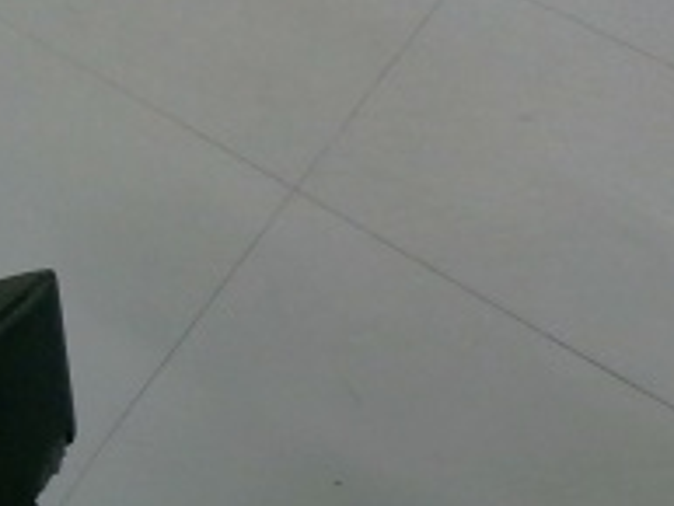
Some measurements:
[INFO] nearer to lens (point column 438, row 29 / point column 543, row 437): Point column 543, row 437.
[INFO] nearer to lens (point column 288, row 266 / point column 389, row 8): Point column 288, row 266.
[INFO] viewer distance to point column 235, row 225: 20.3cm.
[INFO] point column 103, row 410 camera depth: 18.4cm.
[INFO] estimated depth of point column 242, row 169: 20.9cm.
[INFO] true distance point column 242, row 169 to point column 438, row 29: 7.3cm.
